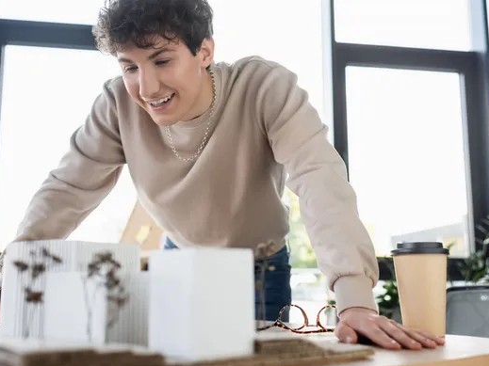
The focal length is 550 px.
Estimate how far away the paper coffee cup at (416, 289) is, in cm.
93.0
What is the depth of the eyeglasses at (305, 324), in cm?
100.2
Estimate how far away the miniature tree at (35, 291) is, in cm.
70.8
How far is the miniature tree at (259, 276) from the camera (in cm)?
66.5
